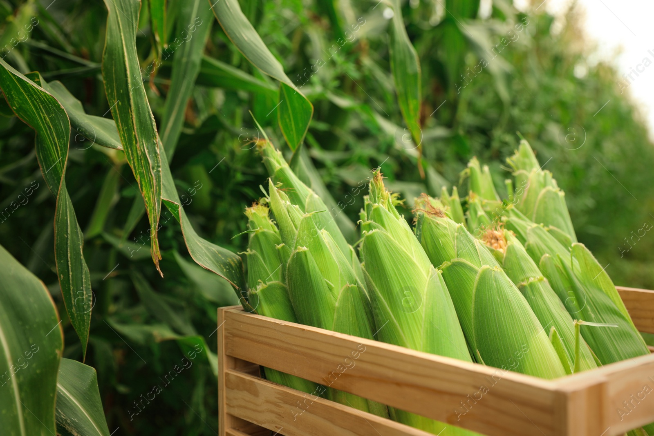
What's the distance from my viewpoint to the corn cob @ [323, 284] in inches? 18.2 inches
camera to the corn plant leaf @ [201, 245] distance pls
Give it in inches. 20.9 inches
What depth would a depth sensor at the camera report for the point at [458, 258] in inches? 17.8 inches
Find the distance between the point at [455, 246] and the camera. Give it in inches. 18.1 inches
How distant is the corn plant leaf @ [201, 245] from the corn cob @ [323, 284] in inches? 5.6 inches
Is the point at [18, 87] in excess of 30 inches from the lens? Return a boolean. false
